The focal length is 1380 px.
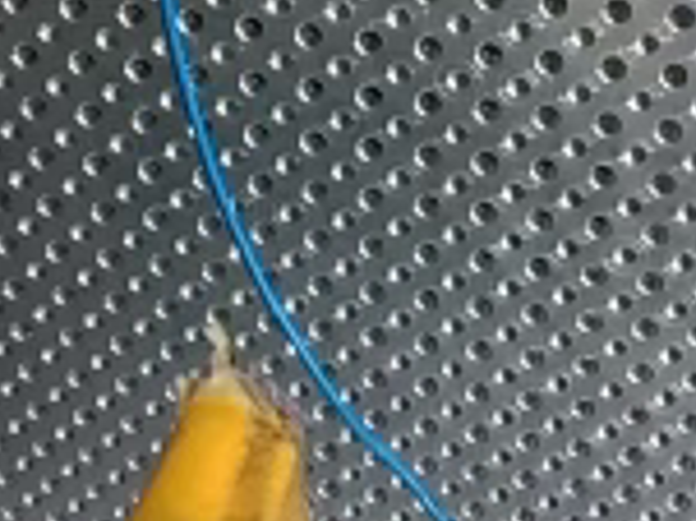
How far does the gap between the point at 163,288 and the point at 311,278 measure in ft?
0.191

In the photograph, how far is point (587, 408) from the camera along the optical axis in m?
0.514

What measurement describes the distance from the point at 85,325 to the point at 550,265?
0.611ft

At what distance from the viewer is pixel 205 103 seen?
48.2 cm

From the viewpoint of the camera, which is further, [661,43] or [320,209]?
[320,209]

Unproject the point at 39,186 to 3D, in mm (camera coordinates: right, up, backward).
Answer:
(-111, 27, -520)

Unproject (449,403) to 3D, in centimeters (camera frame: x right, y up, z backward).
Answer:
(3.8, -5.4, -52.7)

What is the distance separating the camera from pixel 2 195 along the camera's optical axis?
20.85 inches

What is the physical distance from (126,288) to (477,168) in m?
0.149

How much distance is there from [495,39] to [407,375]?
14.5 cm

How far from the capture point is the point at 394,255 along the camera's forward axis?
49.6cm

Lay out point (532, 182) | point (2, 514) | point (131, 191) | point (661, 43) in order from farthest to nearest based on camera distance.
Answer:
point (2, 514)
point (131, 191)
point (532, 182)
point (661, 43)

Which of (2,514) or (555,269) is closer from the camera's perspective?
(555,269)

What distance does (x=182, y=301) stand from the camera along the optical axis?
0.533 meters

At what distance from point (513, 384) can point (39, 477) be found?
0.215 m

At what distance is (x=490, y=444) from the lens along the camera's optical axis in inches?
20.98

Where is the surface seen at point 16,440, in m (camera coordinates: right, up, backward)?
(-0.135, -0.074, -0.597)

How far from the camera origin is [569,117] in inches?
17.62

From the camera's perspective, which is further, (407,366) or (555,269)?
(407,366)

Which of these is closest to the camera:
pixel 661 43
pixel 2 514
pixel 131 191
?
pixel 661 43

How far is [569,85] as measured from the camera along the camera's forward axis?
0.441 m

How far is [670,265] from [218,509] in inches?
14.20

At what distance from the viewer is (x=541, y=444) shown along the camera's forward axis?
1.728 feet
